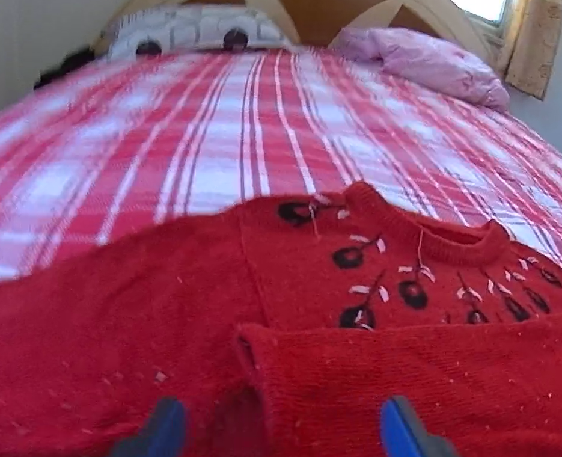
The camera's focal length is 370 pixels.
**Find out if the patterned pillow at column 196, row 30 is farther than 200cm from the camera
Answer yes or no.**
No

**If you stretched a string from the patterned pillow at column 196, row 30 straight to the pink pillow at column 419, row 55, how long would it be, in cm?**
69.6

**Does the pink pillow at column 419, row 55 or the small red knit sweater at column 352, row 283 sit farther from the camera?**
pink pillow

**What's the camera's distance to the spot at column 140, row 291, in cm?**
20.3

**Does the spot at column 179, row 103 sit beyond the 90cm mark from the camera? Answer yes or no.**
No

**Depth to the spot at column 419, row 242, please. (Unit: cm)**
27.0

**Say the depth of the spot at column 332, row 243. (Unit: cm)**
25.8

